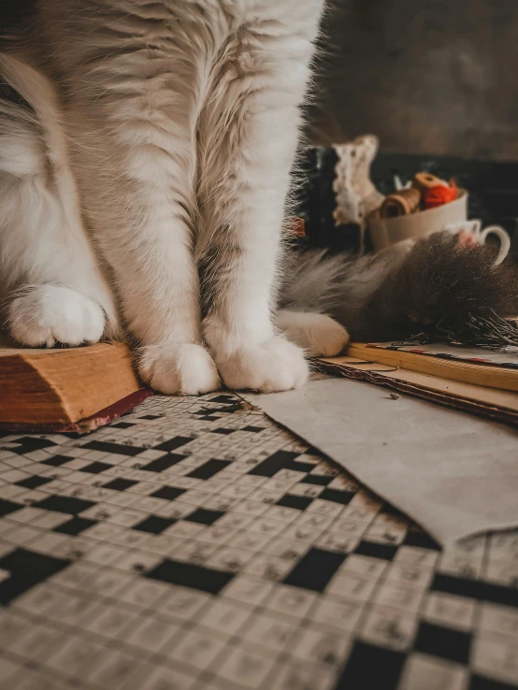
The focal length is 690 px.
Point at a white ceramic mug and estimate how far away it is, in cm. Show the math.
Location: (436, 224)
Edges: (368, 226), (507, 234)
Apparent size = sqrt((507 - 368)^2 + (234 - 226)^2) = 139 px
Real size ≈ 11.0 cm
Distance = focal length * real size / apparent size = 690 * 11.0 / 139 = 54.6 cm
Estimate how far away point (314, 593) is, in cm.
18.5
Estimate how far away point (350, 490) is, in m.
0.22
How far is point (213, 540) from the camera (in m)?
0.20
